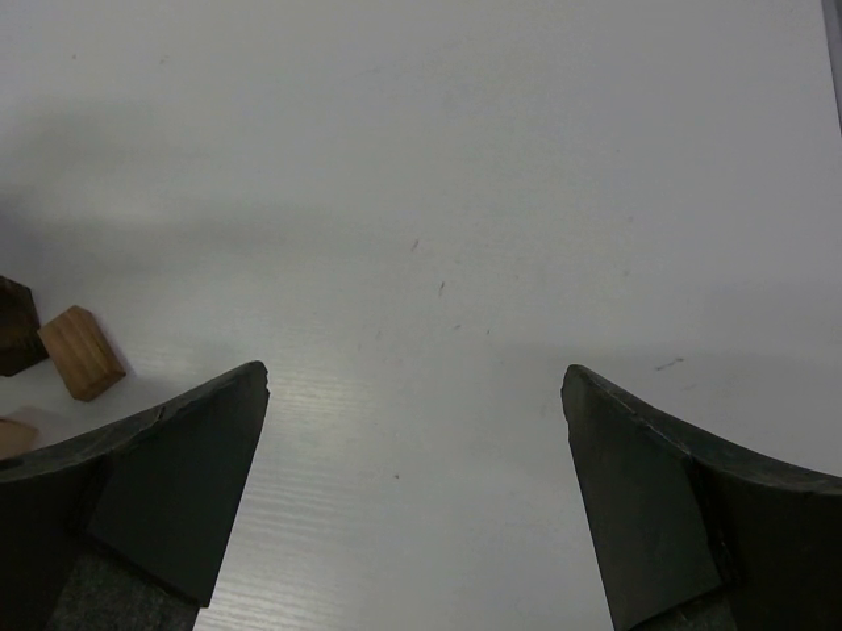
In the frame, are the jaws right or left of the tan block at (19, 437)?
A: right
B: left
A
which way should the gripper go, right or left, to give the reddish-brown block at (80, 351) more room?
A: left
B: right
B
